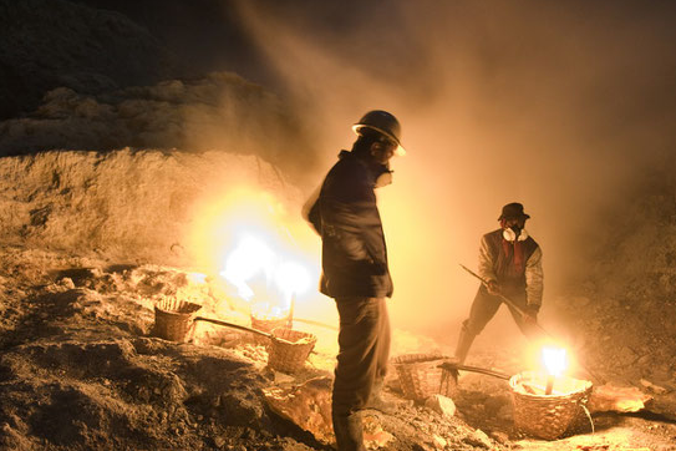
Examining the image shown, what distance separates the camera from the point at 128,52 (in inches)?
582

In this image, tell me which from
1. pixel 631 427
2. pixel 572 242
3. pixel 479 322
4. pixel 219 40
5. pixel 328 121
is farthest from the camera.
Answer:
pixel 219 40

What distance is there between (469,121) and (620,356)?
24.5 feet

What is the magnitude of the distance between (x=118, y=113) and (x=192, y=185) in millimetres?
2789

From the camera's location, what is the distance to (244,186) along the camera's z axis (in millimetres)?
7832

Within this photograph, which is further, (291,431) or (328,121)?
(328,121)

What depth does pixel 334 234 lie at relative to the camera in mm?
2965

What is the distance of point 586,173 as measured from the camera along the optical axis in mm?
9887

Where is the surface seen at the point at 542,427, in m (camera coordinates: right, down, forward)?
(1.88, 1.86, 4.01)

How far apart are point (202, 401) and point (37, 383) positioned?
42.2 inches

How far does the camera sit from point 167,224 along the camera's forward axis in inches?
274

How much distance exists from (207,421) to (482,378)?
4.35m

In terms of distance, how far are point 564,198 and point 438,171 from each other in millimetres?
3145

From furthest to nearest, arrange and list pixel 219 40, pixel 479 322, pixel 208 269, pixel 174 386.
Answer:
pixel 219 40 > pixel 208 269 > pixel 479 322 > pixel 174 386

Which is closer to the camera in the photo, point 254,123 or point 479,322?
point 479,322

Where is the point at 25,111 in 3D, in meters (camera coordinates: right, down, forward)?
(-7.45, -2.72, 10.24)

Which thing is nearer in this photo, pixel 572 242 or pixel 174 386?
pixel 174 386

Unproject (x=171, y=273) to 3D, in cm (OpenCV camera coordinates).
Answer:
(-234, 67, 604)

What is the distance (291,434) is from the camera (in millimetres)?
3160

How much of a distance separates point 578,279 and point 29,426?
30.3 feet

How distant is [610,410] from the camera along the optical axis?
14.9ft

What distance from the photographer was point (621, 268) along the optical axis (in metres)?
8.37

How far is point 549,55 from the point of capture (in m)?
11.9
